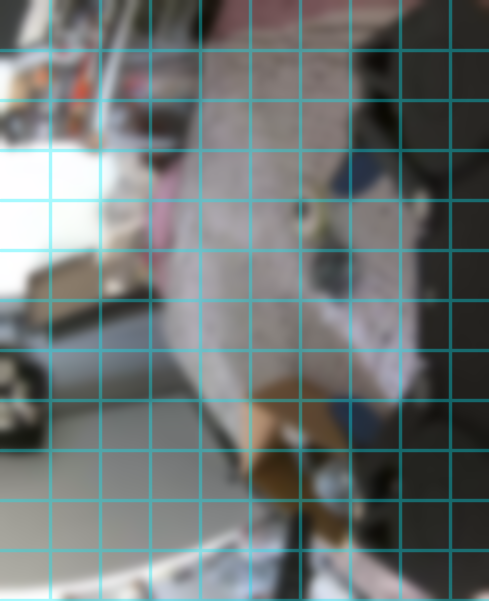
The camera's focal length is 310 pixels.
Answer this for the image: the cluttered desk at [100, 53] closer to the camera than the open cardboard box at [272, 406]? No.
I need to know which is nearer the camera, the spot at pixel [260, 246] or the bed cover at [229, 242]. The spot at pixel [260, 246].
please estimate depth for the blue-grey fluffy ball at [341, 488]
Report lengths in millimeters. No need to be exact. 314 mm.
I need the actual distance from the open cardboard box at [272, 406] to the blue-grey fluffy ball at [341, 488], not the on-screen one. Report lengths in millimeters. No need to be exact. 138 mm.
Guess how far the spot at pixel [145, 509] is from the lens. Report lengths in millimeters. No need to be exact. 1182 mm.
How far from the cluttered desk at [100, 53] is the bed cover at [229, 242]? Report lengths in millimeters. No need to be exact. 591 mm.
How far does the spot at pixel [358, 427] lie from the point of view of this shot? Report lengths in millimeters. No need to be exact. 97 mm.
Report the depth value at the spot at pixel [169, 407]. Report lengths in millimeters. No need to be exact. 1776 mm.
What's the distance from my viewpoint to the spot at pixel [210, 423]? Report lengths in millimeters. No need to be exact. 1713 mm.
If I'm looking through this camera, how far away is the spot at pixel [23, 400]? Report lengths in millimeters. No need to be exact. 1051 mm.
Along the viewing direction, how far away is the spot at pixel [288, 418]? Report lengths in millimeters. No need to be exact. 347 mm.
